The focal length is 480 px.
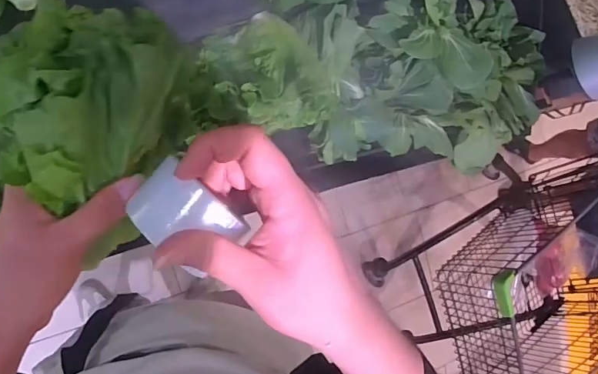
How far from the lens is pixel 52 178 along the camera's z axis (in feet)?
0.854

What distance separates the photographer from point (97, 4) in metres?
0.541

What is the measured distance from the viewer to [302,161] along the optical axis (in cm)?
74.9

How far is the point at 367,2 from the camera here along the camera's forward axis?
2.266 ft

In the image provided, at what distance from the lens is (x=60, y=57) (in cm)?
24.4

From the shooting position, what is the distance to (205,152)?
0.786 feet

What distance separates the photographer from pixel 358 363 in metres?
0.277

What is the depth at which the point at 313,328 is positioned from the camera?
0.851 feet

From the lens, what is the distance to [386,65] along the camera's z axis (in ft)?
2.417

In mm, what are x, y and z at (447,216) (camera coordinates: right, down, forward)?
(590, 84, 1800)

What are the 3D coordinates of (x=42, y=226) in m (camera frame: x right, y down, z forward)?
(-0.166, 0.023, 0.276)
